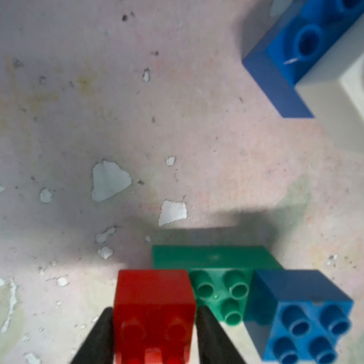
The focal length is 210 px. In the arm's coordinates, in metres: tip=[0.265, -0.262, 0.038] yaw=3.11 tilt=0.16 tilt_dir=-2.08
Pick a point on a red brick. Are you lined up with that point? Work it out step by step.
Red brick: at (154, 300)
Spot straight below the gripper: (155, 309)
Gap right in the picture ~ -0.002 m
Gap up in the picture ~ 0.017 m
Picture right, in the arm's axes = (cos(yaw), sin(yaw)) = (cos(3.11), sin(3.11)) = (-1.000, 0.032)
Picture up, in the arm's axes = (-sin(yaw), cos(yaw)) = (-0.032, -1.000)
Move = gap right * picture right + gap up * picture up = -0.002 * (-1.000, 0.032) + 0.017 * (-0.032, -1.000) = (0.001, -0.017) m
Target = tip + move = (0.265, -0.262) + (0.001, -0.017) = (0.266, -0.279) m
Length of the move = sqrt(0.001**2 + (-0.017)**2) = 0.017 m
Lined up (within 0.02 m)? 0.017 < 0.02, so yes
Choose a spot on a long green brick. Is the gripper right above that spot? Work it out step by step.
Long green brick: at (216, 274)
Spot straight below the gripper: (155, 309)
Gap right in the picture ~ 0.029 m
Gap up in the picture ~ 0.013 m
Picture right, in the arm's axes = (cos(yaw), sin(yaw)) = (cos(3.11), sin(3.11)) = (-1.000, 0.032)
Picture up, in the arm's axes = (-sin(yaw), cos(yaw)) = (-0.032, -1.000)
Move = gap right * picture right + gap up * picture up = 0.029 * (-1.000, 0.032) + 0.013 * (-0.032, -1.000) = (-0.029, -0.012) m
Target = tip + move = (0.265, -0.262) + (-0.029, -0.012) = (0.236, -0.274) m
Length of the move = sqrt((-0.029)**2 + (-0.012)**2) = 0.031 m
Lined up (within 0.02 m)? 0.031 >= 0.02, so no
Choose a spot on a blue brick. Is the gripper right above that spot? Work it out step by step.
Blue brick: at (297, 313)
Spot straight below the gripper: (155, 309)
Gap right in the picture ~ 0.054 m
Gap up in the picture ~ 0.011 m
Picture right, in the arm's axes = (cos(yaw), sin(yaw)) = (cos(3.11), sin(3.11)) = (-1.000, 0.032)
Picture up, in the arm's axes = (-sin(yaw), cos(yaw)) = (-0.032, -1.000)
Move = gap right * picture right + gap up * picture up = 0.054 * (-1.000, 0.032) + 0.011 * (-0.032, -1.000) = (-0.054, -0.009) m
Target = tip + move = (0.265, -0.262) + (-0.054, -0.009) = (0.211, -0.271) m
Length of the move = sqrt((-0.054)**2 + (-0.009)**2) = 0.055 m
Lined up (within 0.02 m)? 0.055 >= 0.02, so no
